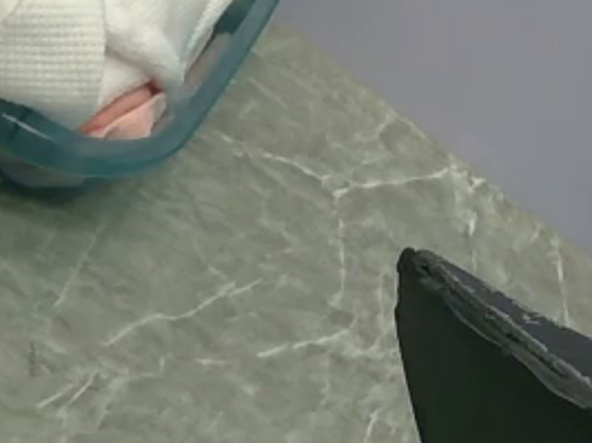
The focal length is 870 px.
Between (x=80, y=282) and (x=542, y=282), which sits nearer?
(x=80, y=282)

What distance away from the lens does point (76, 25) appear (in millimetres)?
398

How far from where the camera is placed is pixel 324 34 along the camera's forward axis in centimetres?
77.0

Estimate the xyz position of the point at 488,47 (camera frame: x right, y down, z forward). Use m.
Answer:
(0.159, -0.146, 0.743)

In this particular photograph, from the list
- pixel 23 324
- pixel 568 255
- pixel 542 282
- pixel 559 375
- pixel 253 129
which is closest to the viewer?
pixel 559 375

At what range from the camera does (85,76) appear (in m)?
0.410

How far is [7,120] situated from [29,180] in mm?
66

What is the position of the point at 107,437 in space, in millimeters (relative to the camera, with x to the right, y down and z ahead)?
(-96, 110, 440)

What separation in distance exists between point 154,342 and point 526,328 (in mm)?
399

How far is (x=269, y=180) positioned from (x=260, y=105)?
0.077 m

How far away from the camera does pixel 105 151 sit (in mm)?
431

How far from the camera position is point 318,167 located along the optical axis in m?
0.679

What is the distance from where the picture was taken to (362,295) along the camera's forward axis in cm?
62.2

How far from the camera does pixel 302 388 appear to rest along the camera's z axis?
53.9 centimetres

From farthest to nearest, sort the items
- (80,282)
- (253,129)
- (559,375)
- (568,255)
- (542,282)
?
(568,255)
(542,282)
(253,129)
(80,282)
(559,375)

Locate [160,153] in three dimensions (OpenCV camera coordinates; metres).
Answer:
(-0.073, -0.036, 0.460)

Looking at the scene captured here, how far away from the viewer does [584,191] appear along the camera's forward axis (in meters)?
0.807

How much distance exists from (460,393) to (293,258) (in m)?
0.479

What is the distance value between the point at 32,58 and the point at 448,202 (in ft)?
1.479

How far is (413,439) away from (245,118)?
0.847 ft

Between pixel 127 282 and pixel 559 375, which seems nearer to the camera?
pixel 559 375

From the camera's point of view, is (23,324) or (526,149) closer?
(23,324)

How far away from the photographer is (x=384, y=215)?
69.3 centimetres
